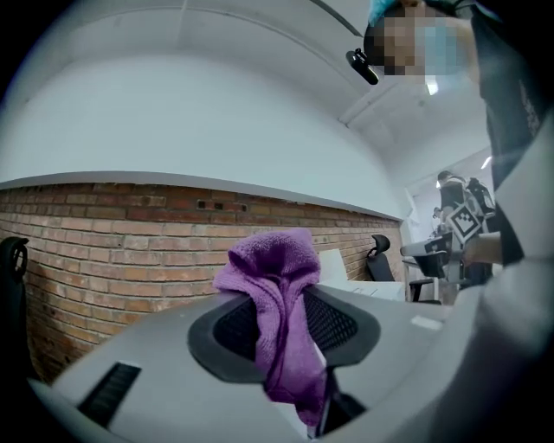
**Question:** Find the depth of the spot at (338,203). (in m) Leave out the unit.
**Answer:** 0.85

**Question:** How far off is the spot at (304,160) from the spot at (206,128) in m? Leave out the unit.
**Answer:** 0.55

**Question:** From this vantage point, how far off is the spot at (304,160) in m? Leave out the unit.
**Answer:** 0.75

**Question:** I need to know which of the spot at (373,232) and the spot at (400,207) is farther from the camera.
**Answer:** spot at (400,207)

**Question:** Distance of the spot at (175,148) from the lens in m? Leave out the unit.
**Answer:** 0.39

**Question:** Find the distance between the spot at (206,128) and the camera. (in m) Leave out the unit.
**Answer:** 0.48

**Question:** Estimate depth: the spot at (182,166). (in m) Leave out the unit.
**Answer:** 0.39

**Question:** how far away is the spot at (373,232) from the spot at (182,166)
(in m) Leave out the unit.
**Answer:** 1.73

